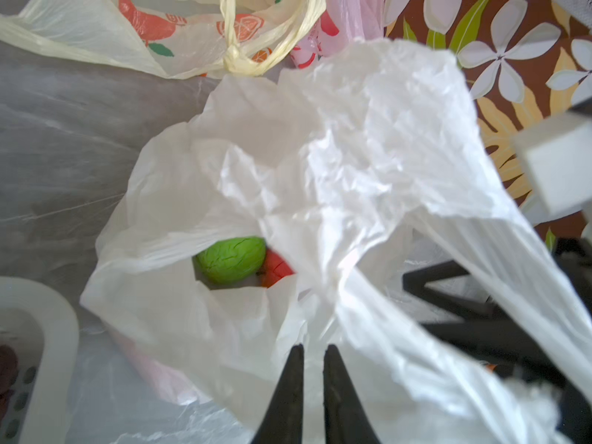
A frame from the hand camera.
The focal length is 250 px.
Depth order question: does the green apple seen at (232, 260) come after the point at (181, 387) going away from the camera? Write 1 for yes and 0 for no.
1
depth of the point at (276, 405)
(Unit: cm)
It's roughly 6.7 cm from the lens.
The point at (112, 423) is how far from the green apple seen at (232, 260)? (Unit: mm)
It comes to 154 mm.
